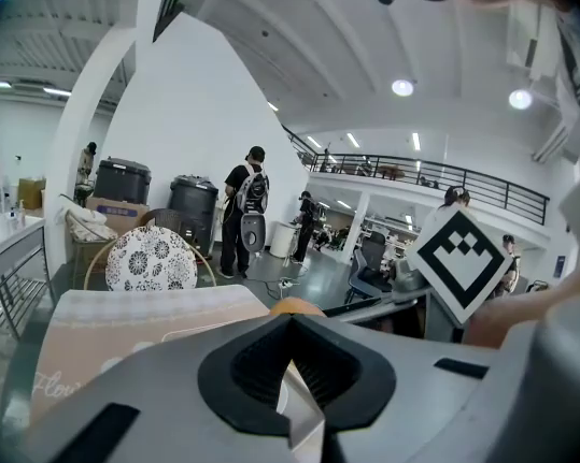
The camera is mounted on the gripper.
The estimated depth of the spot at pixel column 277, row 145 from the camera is 10.1 feet.
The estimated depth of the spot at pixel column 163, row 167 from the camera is 6.0 feet.
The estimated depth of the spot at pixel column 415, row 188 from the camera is 12.0 feet.
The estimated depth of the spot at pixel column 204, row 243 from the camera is 6.3 feet.
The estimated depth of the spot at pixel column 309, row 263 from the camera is 12.2 feet.
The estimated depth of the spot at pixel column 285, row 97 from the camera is 18.9 feet.
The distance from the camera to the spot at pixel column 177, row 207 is 5.2 feet.
